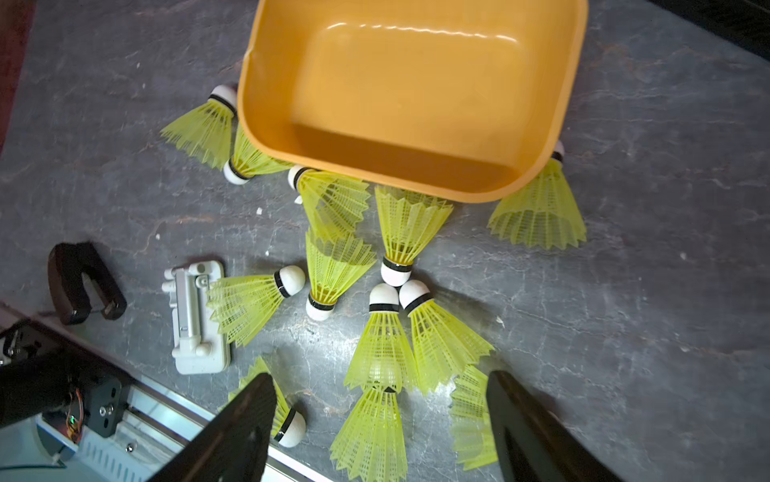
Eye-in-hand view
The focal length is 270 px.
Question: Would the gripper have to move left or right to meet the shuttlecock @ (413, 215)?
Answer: The answer is right.

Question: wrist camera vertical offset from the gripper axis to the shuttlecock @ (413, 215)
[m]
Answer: That's 0.010 m up, gripper frame.

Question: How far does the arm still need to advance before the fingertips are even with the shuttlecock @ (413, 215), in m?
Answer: 0.127 m ahead.

